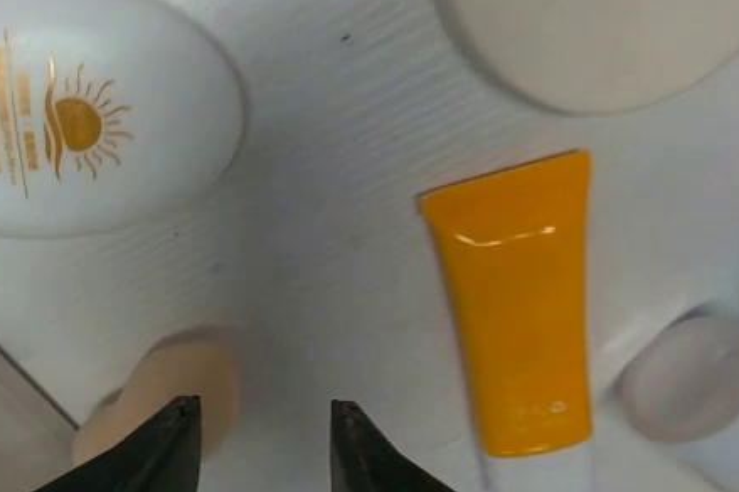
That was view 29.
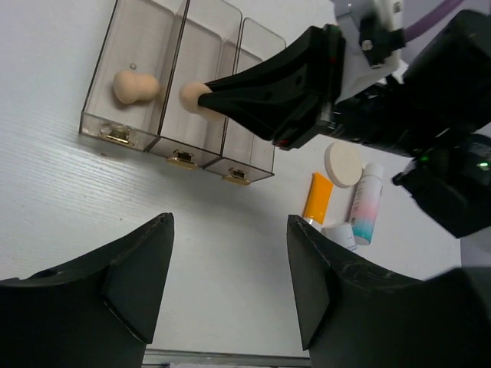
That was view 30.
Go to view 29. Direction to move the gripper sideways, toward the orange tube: right.
